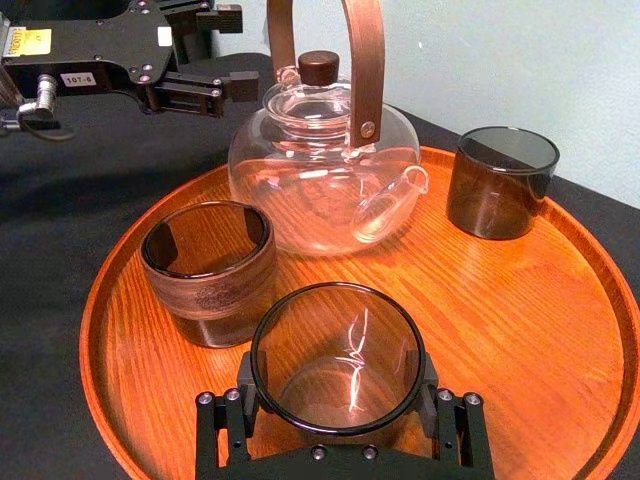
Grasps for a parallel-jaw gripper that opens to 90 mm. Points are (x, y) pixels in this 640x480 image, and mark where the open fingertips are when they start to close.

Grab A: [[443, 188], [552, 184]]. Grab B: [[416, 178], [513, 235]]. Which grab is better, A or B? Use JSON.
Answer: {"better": "A", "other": "slips"}

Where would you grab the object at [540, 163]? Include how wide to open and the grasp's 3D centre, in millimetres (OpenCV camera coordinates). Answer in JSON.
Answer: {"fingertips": [[438, 173], [563, 194]], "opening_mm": 89, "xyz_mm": [133, -48, 296]}

